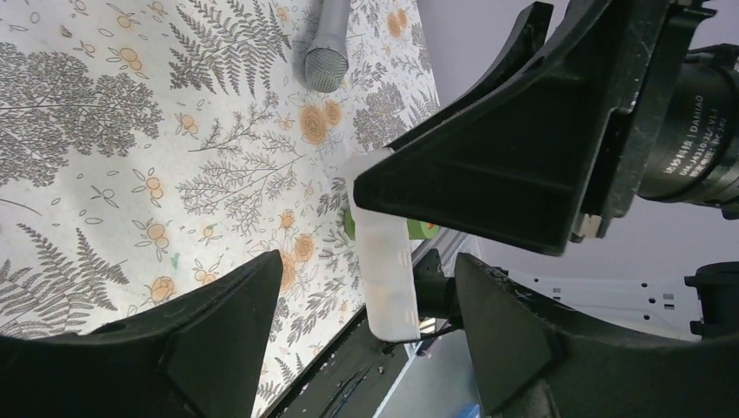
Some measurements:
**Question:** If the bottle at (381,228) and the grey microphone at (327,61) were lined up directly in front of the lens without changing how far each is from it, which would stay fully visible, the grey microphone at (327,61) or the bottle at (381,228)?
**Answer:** the bottle

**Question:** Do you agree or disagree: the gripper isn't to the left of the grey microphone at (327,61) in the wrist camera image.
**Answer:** agree

